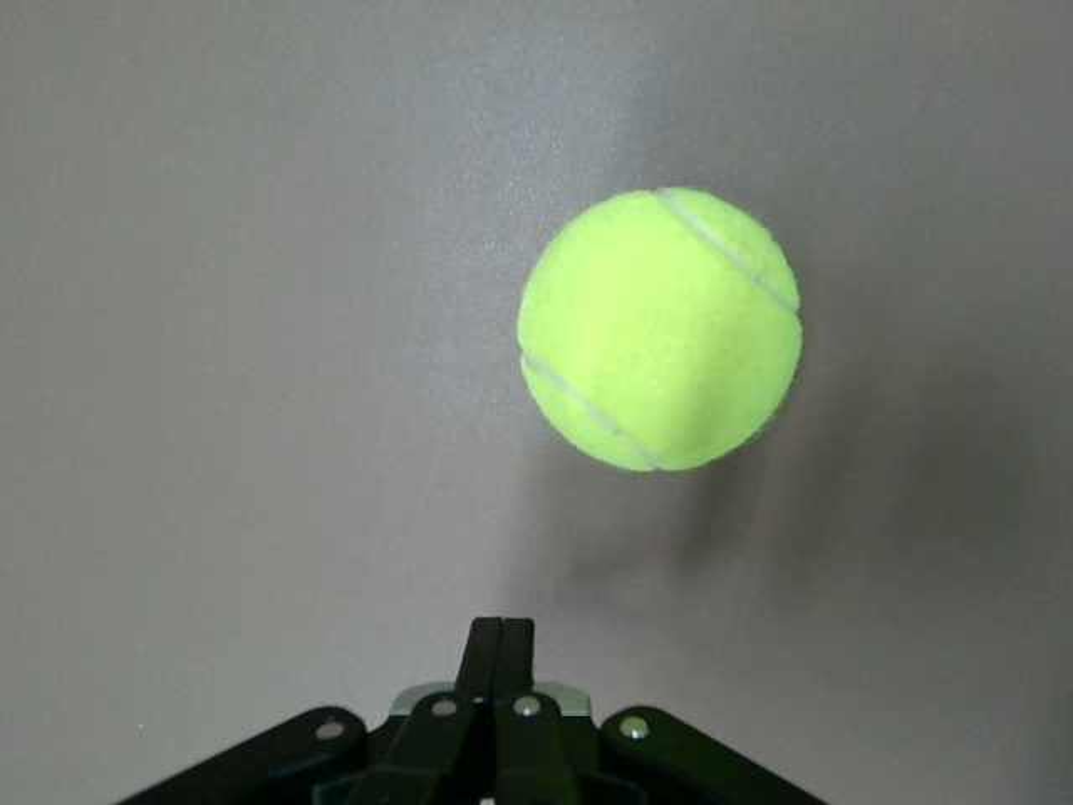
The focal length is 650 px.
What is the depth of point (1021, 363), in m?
0.162
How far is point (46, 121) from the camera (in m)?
0.193
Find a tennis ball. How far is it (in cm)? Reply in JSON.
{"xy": [661, 326], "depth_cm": 12.3}
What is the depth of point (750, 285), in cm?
12.5
